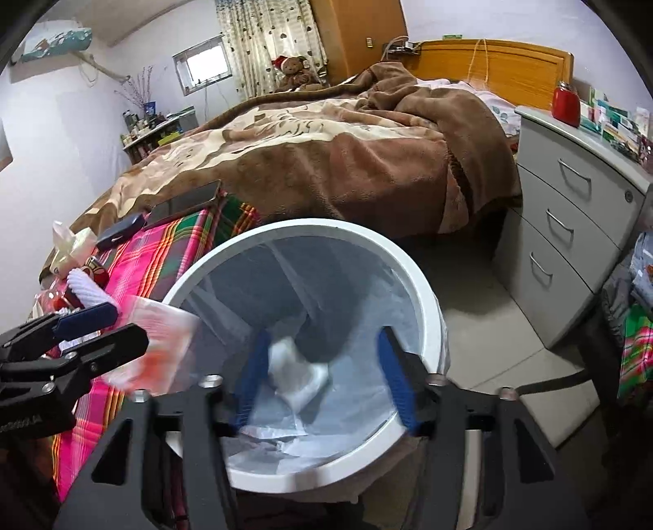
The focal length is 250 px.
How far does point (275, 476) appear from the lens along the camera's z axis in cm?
9.8

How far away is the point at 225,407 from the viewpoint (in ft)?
0.22

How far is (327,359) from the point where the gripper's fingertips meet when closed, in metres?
0.18

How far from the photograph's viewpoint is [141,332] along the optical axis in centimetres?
10.6

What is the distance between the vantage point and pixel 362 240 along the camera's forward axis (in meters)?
0.22

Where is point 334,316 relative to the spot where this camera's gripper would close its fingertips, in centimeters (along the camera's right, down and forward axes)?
(1.5, 1.7, 16.7)

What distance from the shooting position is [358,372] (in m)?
0.24

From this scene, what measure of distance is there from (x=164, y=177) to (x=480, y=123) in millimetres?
1047

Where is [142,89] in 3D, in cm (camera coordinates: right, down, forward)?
(-184.3, -187.0, 157.1)

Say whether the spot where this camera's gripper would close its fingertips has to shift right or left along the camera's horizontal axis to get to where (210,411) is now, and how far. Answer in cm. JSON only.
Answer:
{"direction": "left", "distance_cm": 3.5}

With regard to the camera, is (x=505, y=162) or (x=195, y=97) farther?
(x=195, y=97)

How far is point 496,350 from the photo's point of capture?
556mm

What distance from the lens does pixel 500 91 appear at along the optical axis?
0.63 m

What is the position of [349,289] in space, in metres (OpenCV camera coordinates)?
(0.030, 0.020, 0.262)

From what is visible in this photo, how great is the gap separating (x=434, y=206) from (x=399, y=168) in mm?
126

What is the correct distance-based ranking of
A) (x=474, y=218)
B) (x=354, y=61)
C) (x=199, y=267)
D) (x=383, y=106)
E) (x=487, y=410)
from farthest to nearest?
(x=354, y=61), (x=383, y=106), (x=474, y=218), (x=199, y=267), (x=487, y=410)

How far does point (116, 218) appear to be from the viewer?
1.919 ft

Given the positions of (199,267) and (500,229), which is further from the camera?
(500,229)

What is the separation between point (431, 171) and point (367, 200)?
0.17 metres

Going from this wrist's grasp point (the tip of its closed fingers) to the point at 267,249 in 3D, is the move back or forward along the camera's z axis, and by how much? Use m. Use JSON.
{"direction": "forward", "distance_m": 0.133}

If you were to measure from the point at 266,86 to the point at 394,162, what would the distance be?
220.6 centimetres

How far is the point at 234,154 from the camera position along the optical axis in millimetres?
652

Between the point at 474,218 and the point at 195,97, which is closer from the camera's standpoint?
the point at 474,218

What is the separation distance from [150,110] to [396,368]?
9.845 feet

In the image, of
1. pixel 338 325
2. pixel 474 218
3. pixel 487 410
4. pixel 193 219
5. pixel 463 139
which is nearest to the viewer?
pixel 487 410

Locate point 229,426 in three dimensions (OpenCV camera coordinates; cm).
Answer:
(-2.7, 4.6, 6.1)

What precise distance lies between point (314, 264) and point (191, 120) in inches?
101.13
